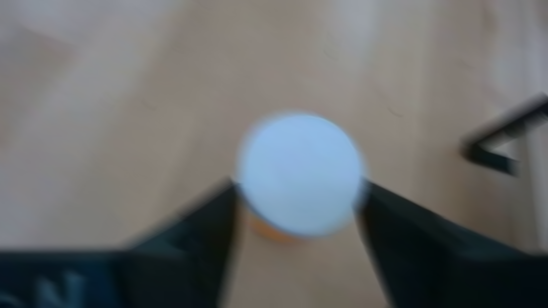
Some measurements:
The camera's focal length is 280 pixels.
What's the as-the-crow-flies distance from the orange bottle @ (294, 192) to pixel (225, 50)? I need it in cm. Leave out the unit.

14.2

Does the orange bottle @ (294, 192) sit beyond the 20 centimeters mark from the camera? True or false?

false

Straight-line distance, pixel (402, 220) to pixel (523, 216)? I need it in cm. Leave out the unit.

10.1

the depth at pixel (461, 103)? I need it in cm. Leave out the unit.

20.1

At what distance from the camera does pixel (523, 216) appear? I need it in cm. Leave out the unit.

13.2

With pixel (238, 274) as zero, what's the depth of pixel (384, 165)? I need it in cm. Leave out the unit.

3.3

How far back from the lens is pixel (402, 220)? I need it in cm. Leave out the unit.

7.6

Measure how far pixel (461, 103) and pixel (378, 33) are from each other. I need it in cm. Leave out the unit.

8.2

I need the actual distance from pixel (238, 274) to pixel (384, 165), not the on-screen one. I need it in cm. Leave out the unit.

10.8

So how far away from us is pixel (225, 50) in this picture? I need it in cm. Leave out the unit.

19.8

